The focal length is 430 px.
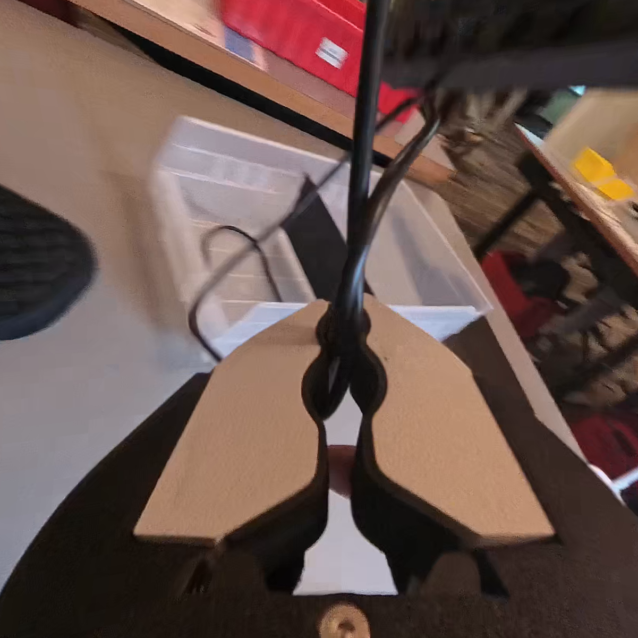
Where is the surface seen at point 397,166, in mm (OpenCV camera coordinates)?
(24, -45, 127)

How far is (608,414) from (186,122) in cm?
185.3

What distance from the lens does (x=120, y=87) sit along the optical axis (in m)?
0.559

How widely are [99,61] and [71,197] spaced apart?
0.282 meters

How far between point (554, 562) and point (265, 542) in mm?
42

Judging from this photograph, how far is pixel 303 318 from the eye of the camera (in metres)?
0.116

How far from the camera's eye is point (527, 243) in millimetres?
3433

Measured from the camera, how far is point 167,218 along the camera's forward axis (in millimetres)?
389

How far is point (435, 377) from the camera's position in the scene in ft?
0.304

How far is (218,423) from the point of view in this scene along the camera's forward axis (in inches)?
3.28

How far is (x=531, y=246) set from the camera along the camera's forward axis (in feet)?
11.229

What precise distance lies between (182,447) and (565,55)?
0.133 m

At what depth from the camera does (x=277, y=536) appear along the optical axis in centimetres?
6.8

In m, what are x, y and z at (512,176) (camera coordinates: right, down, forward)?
(2.167, -1.570, 4.650)

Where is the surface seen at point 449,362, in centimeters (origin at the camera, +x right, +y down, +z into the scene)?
(3.1, 1.0, 9.7)

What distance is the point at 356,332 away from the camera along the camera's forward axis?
110mm

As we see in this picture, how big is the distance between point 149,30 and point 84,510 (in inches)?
28.32
